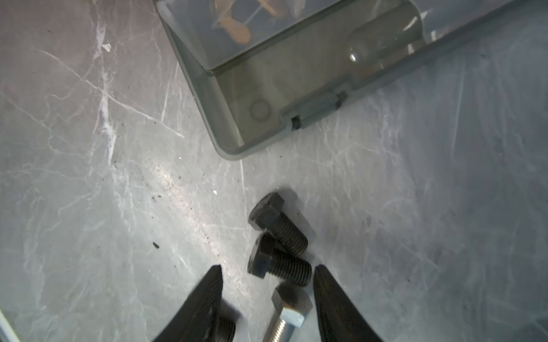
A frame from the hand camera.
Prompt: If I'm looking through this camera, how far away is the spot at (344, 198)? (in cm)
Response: 13.7 centimeters.

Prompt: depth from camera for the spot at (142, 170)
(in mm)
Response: 149 millimeters.

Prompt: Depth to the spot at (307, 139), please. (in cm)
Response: 13.9 centimeters.

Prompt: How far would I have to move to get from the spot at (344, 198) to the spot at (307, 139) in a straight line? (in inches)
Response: 1.9 inches.

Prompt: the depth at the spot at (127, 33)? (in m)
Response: 0.149 meters.

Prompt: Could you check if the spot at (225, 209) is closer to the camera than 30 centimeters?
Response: Yes.

